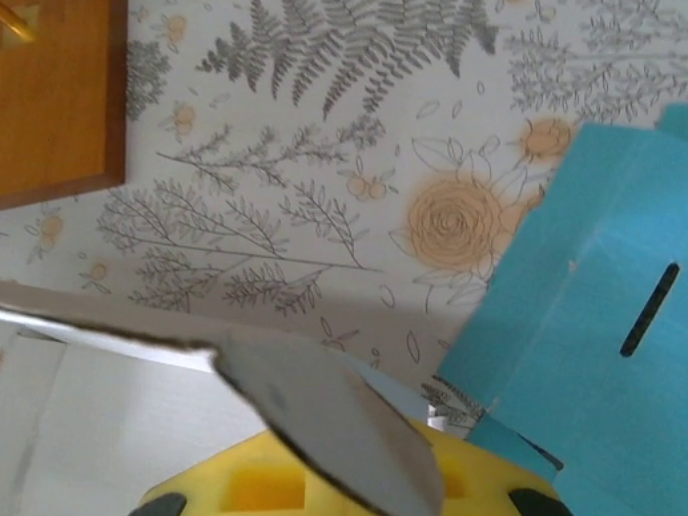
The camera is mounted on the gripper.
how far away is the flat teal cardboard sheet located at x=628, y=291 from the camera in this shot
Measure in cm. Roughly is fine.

Depth: 19 cm.

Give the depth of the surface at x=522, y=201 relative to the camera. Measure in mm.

228 mm.

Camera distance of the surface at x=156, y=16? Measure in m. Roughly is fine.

Estimated at 0.30 m.

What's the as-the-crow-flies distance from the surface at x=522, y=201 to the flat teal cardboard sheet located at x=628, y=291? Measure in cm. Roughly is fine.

Straight line: 6 cm.

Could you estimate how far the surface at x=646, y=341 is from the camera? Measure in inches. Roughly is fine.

The depth is 7 in.

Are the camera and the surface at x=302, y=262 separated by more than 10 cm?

Yes.

